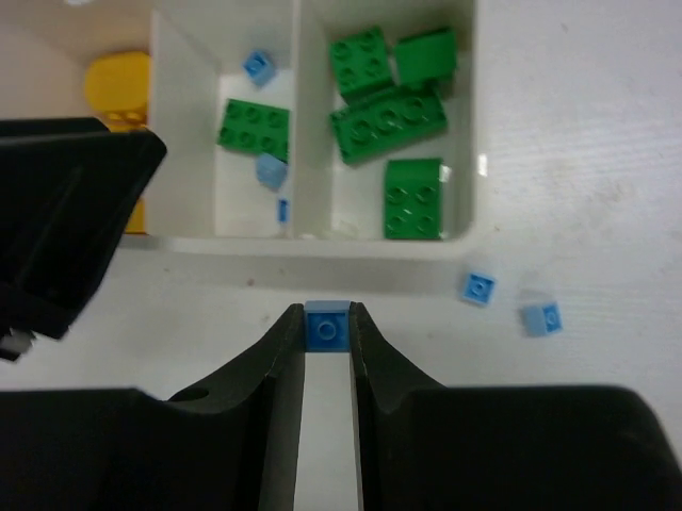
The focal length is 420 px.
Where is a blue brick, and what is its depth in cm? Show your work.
Position in the image: (325, 316)
Edges: (327, 301), (327, 351)
Span in the image = 351 − 301 = 50 px
True span ≈ 1.6 cm
Distance from the camera = focal length × true span / span in the image = 420 × 1.6 / 50 = 13.4 cm
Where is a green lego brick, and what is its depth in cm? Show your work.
Position in the image: (254, 128)
Edges: (252, 153), (262, 104)
Span in the image = √((262 − 252)² + (153 − 104)²) = 50 px
True span ≈ 3.2 cm
Distance from the camera = focal length × true span / span in the image = 420 × 3.2 / 50 = 26.9 cm
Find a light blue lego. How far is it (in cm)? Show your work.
Position in the image: (259, 66)
Edges: (248, 55), (268, 80)
Span in the image = √((268 − 248)² + (80 − 55)²) = 32 px
True span ≈ 2.0 cm
Distance from the camera = focal length × true span / span in the image = 420 × 2.0 / 32 = 26.2 cm
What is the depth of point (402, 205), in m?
0.23
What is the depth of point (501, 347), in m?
0.24
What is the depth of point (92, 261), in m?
0.15
